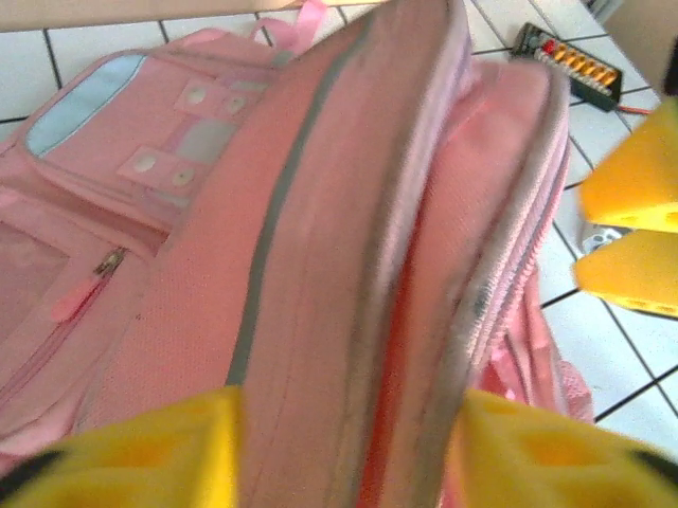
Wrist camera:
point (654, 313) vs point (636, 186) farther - point (654, 313)
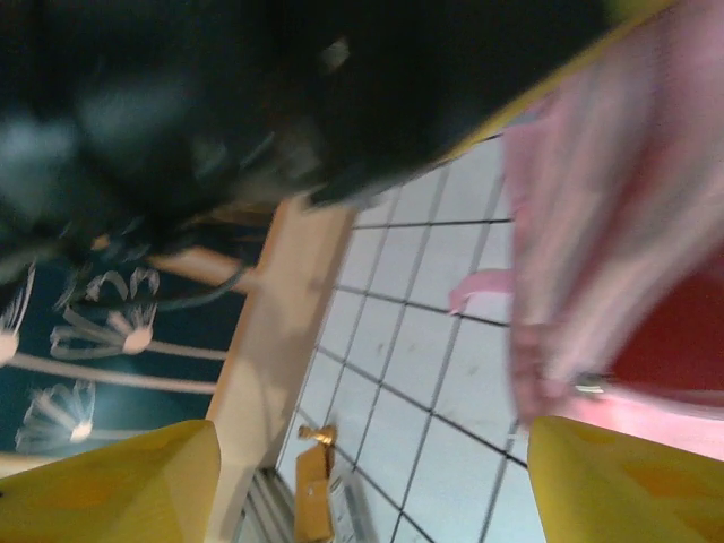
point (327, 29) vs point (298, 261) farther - point (298, 261)
